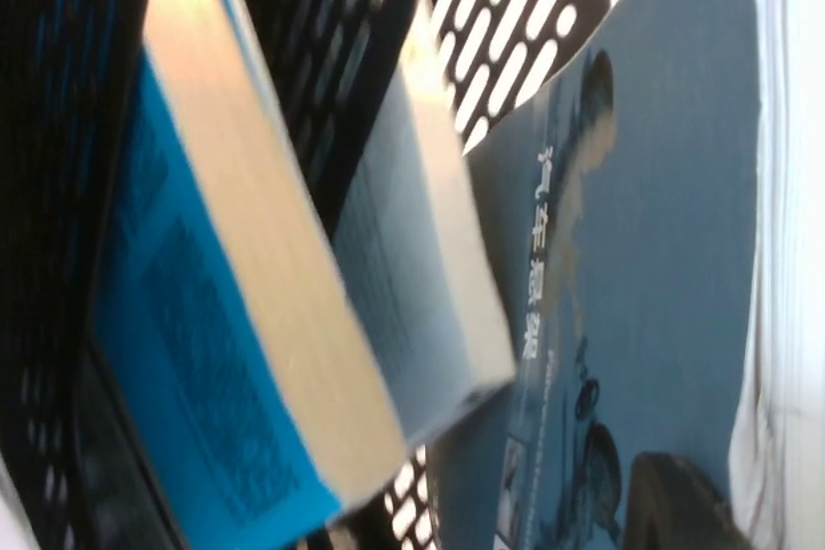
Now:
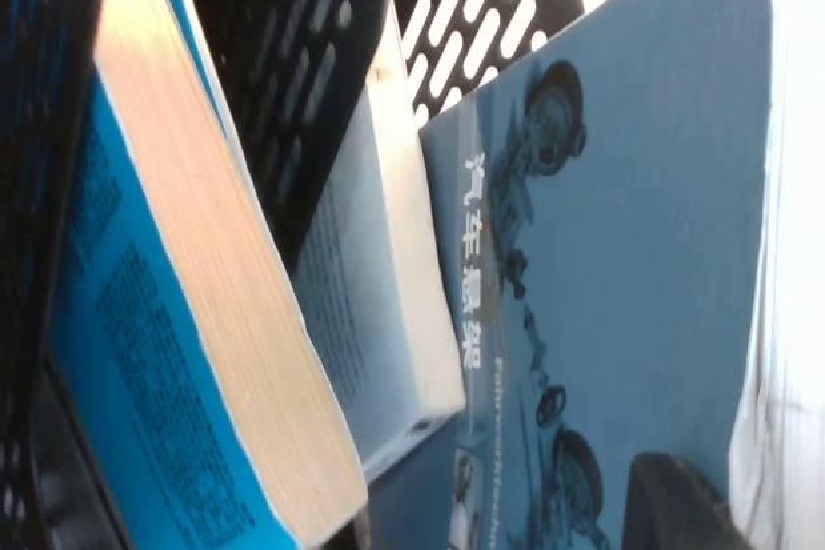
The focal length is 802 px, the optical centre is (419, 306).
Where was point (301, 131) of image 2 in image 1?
[334, 110]
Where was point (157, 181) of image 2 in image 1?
[204, 155]
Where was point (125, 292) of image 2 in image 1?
[171, 265]
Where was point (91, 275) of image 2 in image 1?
[136, 250]
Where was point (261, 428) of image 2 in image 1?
[306, 393]
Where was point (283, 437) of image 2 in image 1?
[327, 402]
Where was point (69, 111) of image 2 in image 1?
[118, 88]
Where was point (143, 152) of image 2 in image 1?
[190, 127]
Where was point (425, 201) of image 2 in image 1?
[461, 178]
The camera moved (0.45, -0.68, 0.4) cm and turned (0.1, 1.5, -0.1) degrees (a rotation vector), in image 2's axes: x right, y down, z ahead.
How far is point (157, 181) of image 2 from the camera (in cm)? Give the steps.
Match in image 1: (204, 155)
Lens distortion: small
Corrected for the turn = (204, 155) rotated by (-0.1, -1.5, 0.1) degrees = (182, 155)
Parallax in y = 155 - 181 = -26 px
Pixels from centre = 155 - 306 = -151 px
Depth = (focal length * move down - pixels from centre * move ahead) / parallax = (802 * (-0.68) - (-151) * 0.4) / (-26) = (-545.36 - (-60.4)) / (-26) = -484.96 / (-26) = 18.7 cm
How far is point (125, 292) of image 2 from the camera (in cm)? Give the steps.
Match in image 1: (171, 265)
Lens distortion: small
Corrected for the turn = (171, 265) rotated by (-0.1, -1.5, 0.1) degrees = (148, 266)
Parallax in y = 266 - 292 = -26 px
Pixels from centre = 266 - 306 = -40 px
Depth = (focal length * move down - pixels from centre * move ahead) / parallax = (802 * (-0.68) - (-40) * 0.4) / (-26) = (-545.36 - (-16)) / (-26) = -529.36 / (-26) = 20.4 cm
